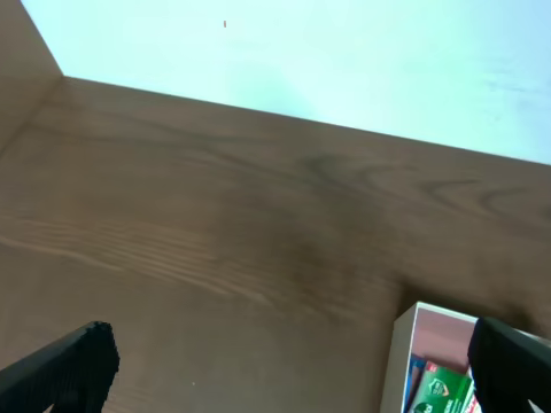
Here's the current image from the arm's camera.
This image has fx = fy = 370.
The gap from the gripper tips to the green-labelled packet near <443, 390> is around 418 mm.
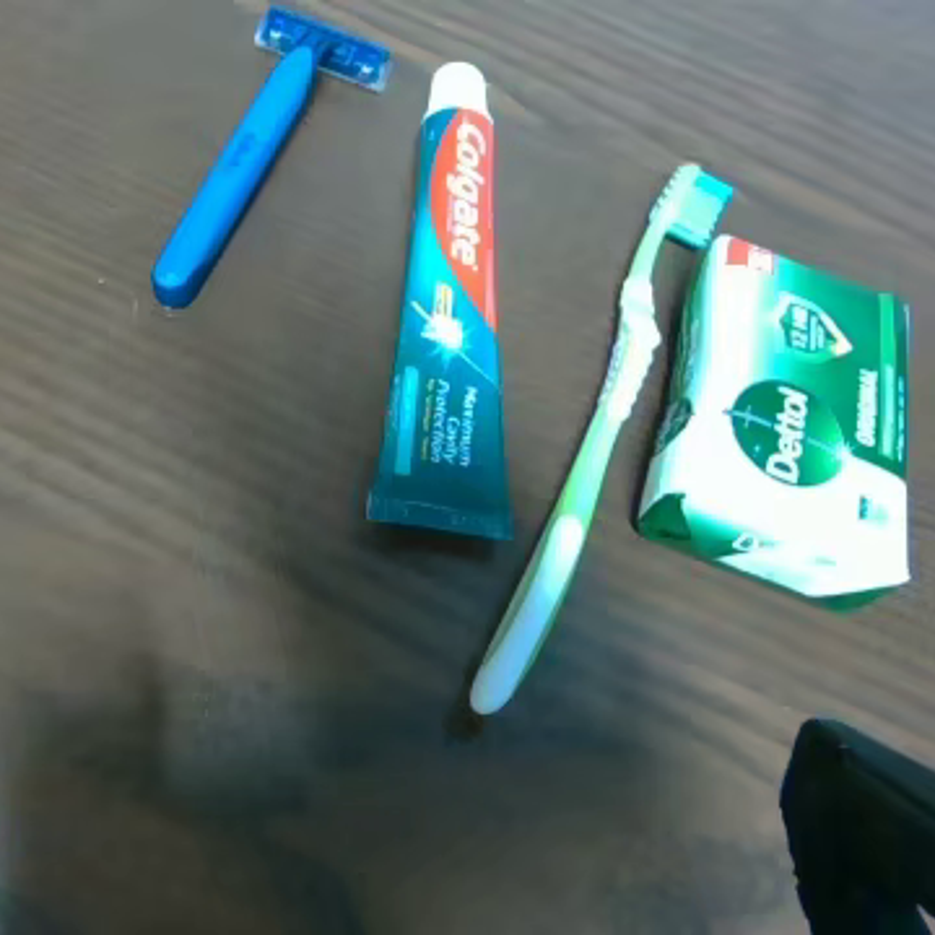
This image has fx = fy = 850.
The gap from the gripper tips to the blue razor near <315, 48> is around 228 mm.
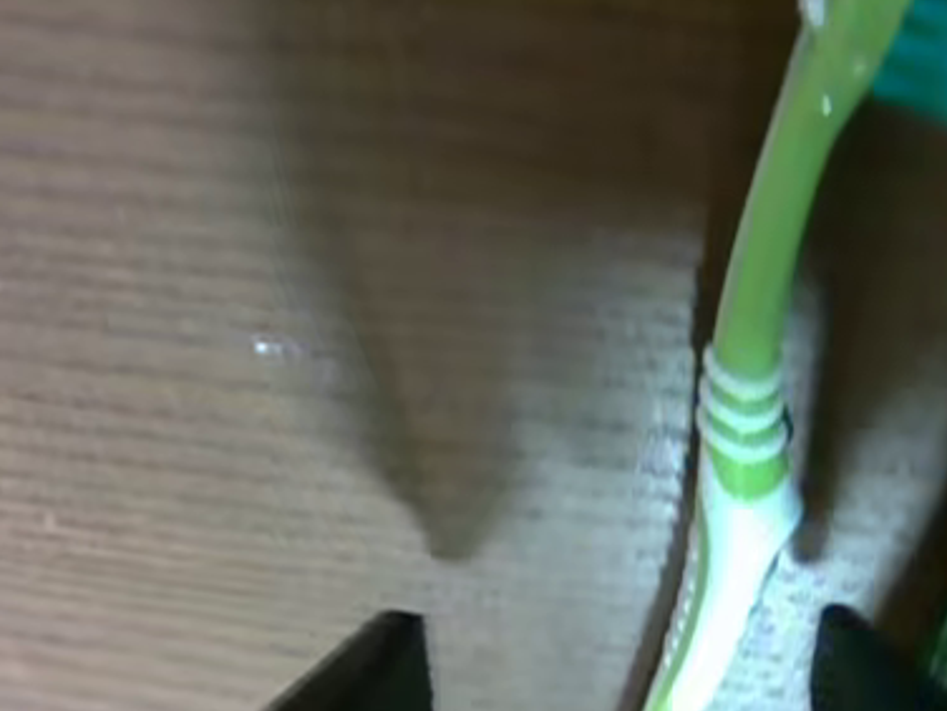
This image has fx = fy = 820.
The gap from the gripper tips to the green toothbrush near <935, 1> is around 74 mm.
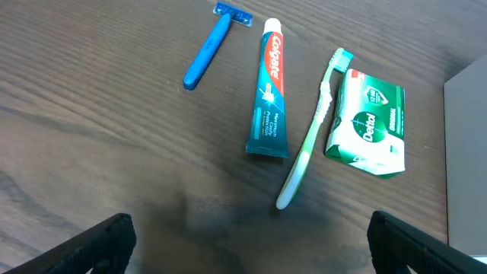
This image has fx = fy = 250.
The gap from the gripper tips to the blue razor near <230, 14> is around 228 mm.
